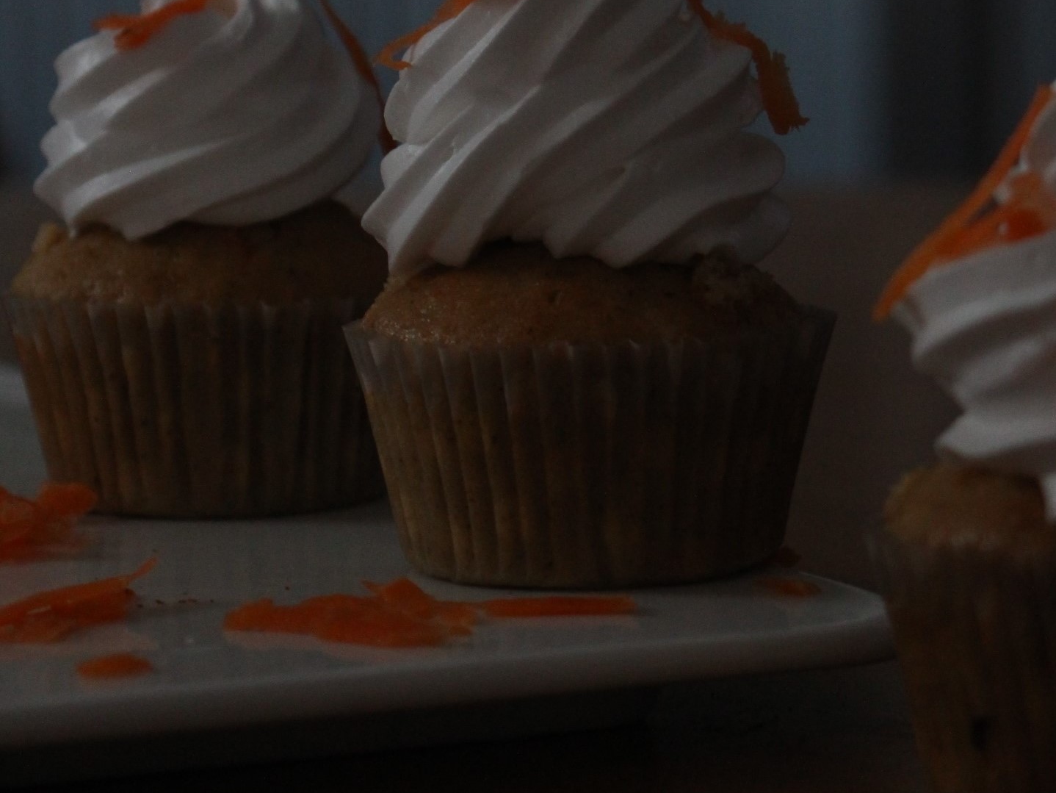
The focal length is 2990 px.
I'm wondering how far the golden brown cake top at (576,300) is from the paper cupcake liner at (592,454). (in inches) 0.9in.
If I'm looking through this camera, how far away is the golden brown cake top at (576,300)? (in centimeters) 42.2cm.
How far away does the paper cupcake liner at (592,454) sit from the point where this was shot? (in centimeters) 42.3cm.
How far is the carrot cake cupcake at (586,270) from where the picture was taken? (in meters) 0.425m.
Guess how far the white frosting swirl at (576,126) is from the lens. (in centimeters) 42.1cm.
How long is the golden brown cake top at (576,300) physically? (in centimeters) 6.0cm.
